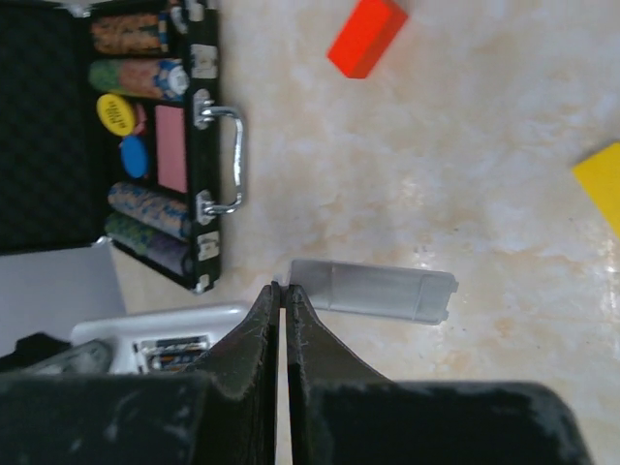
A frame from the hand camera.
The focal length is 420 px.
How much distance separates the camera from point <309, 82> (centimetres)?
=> 34.1 cm
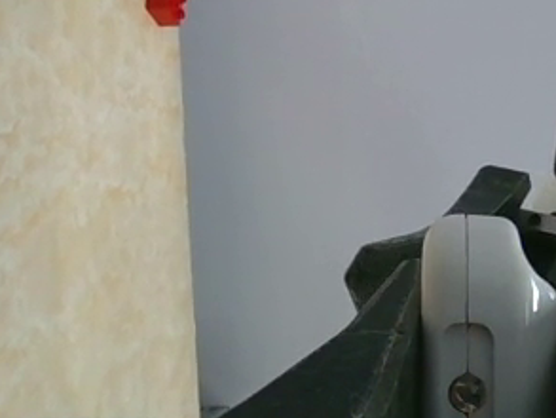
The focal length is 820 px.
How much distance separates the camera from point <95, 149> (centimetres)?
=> 65.5 cm
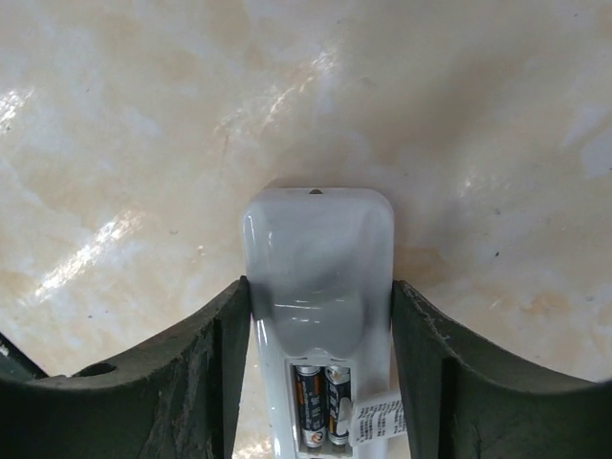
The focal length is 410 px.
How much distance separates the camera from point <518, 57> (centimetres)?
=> 11.3 cm
